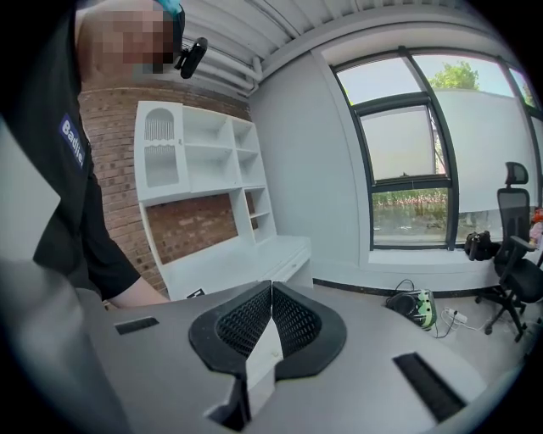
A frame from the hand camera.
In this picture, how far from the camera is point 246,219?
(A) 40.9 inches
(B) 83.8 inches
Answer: (A)
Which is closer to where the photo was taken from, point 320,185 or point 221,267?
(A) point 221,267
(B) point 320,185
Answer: (A)
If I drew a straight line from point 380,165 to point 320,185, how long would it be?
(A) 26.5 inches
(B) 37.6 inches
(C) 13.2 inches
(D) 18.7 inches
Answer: (A)
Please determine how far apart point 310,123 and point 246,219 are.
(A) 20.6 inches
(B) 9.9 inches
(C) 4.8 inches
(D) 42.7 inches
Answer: (D)
